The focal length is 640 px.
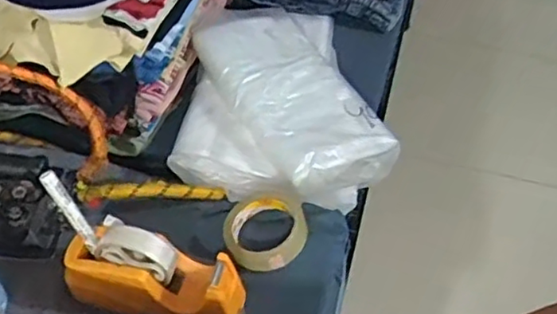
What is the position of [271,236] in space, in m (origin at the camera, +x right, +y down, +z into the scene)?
(-0.008, 0.098, 0.790)

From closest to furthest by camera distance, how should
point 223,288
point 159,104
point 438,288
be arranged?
1. point 223,288
2. point 159,104
3. point 438,288

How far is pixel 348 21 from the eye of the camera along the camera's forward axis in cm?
112.9

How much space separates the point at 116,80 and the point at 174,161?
5.24 inches

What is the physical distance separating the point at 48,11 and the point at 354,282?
4.343ft

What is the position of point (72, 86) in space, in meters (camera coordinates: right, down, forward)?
(-0.259, -0.089, 0.802)

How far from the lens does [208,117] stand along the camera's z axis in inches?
36.14

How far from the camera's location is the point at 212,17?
1.018 m

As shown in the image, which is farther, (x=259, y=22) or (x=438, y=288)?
(x=438, y=288)

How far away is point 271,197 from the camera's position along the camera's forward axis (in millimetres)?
818

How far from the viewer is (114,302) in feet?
2.344

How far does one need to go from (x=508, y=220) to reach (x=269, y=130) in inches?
48.86

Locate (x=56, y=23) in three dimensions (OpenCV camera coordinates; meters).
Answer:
(-0.275, -0.165, 0.790)

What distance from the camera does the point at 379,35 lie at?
1.120 meters

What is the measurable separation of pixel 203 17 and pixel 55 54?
289mm

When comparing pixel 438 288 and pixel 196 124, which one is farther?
pixel 438 288

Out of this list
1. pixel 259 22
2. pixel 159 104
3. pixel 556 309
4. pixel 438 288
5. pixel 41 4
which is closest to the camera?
pixel 556 309

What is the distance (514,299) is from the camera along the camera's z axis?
1.943m

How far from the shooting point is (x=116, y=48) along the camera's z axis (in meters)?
0.795

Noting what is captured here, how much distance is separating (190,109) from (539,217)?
1.321m

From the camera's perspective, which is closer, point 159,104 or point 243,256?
point 243,256

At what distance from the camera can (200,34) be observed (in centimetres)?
100.1

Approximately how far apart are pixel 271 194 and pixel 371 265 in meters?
1.126
